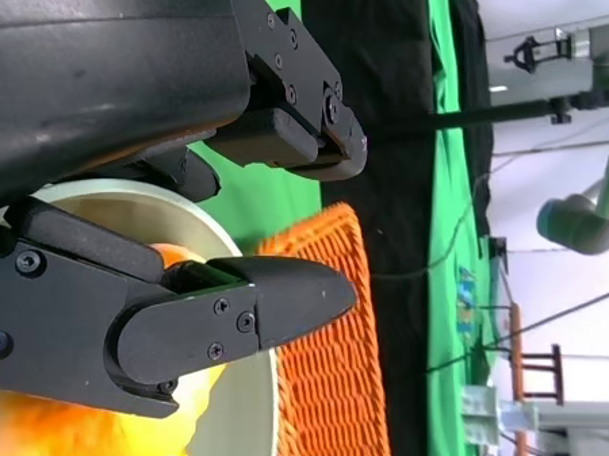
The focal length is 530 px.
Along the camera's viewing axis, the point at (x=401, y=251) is 88.5 centimetres out.
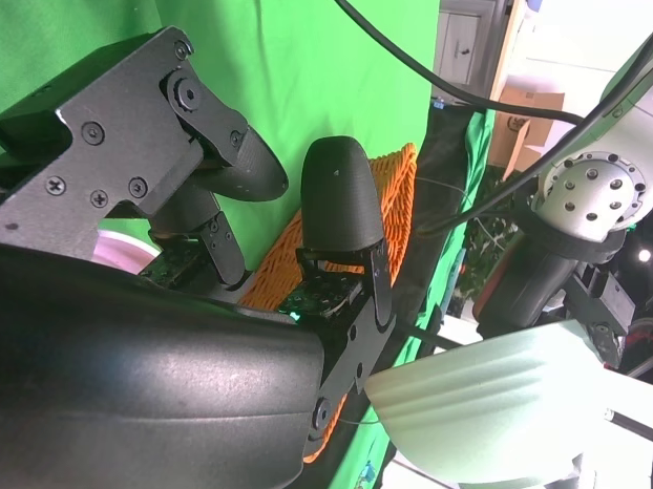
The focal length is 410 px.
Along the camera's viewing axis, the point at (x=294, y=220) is 40.2 centimetres out.
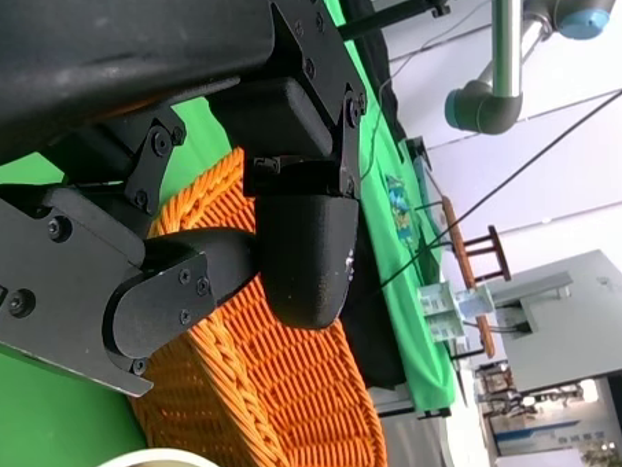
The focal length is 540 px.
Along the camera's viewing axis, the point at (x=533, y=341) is 133.3 centimetres out.
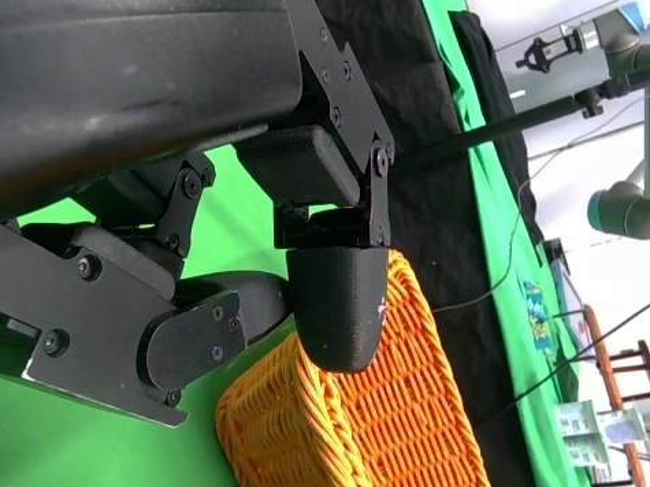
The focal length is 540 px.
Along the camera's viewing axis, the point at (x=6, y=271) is 7.0 centimetres out.
